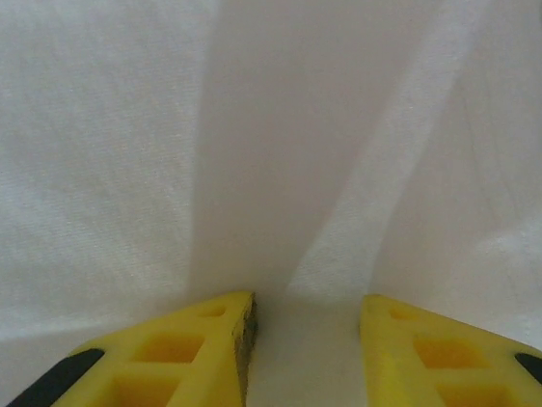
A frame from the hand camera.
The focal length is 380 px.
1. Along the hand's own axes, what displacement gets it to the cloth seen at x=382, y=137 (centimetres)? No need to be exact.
right: 2, then up: 4, then forward: 2
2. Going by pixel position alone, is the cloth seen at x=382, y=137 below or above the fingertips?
above
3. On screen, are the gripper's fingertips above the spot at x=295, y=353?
yes
